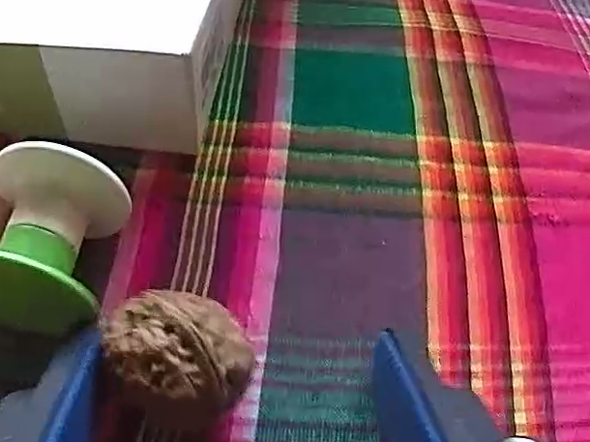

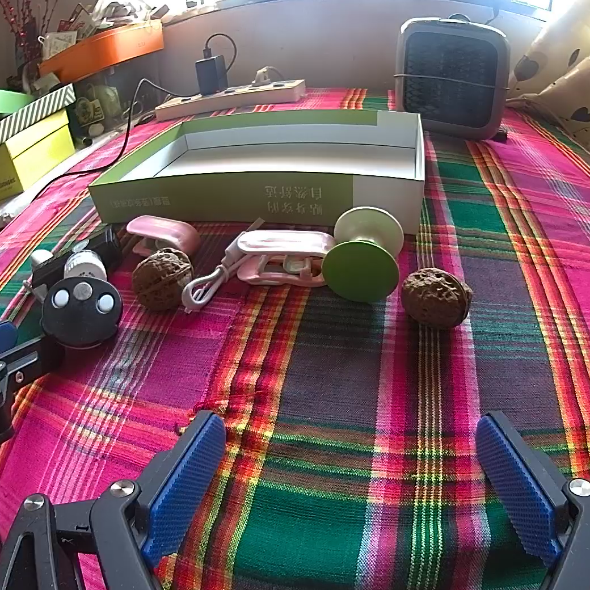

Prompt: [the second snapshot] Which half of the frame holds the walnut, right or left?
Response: Right

